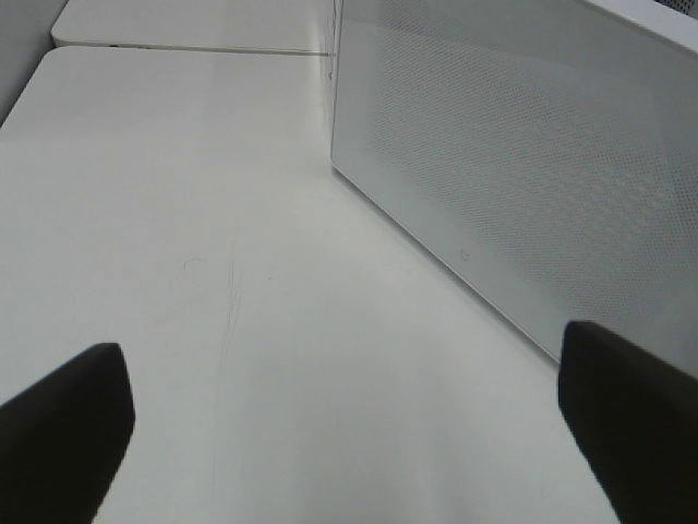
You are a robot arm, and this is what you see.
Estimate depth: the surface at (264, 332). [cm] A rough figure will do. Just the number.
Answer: 42
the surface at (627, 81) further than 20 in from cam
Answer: nope
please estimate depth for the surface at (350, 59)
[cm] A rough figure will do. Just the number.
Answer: 44
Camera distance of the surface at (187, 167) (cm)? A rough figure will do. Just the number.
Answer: 54
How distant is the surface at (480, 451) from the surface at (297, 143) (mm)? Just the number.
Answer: 353
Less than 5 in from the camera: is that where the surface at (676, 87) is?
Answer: nope
